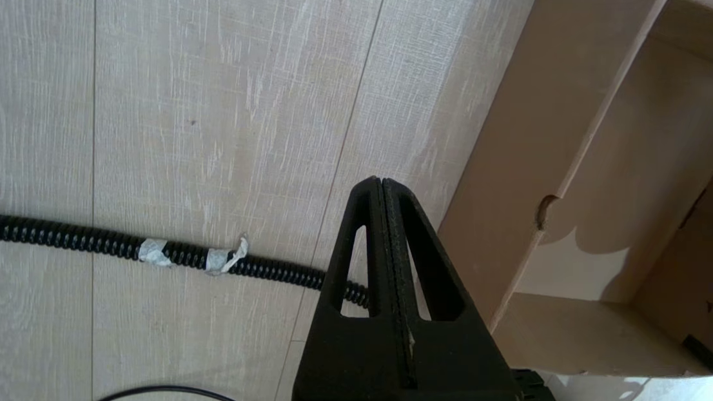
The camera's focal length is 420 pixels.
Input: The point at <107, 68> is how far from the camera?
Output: 31.2 cm
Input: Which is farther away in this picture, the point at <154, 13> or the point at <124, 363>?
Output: The point at <124, 363>
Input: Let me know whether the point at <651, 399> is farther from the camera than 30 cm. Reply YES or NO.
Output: YES
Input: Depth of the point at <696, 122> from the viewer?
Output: 46.4 cm
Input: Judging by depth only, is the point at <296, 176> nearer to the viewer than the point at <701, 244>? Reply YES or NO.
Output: YES
